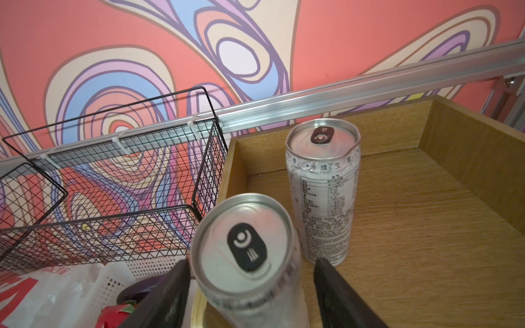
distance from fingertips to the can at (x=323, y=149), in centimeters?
Roughly 9cm.

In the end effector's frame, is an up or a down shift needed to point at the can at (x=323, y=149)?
Up.

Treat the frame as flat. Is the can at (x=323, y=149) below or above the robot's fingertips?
Above.

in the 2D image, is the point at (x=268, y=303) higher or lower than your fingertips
Lower.

